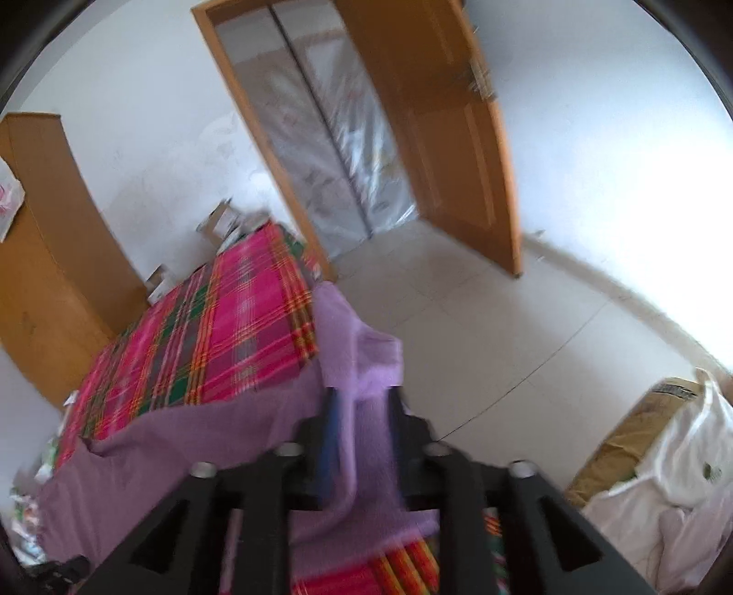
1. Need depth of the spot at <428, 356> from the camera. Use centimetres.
108.6 cm
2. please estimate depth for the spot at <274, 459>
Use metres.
0.071 m
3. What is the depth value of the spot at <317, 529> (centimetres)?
11.7 cm
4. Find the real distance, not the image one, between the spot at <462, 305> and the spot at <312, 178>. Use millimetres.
1227 mm
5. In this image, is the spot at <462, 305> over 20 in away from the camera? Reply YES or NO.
YES
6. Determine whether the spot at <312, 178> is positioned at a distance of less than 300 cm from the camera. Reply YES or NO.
YES
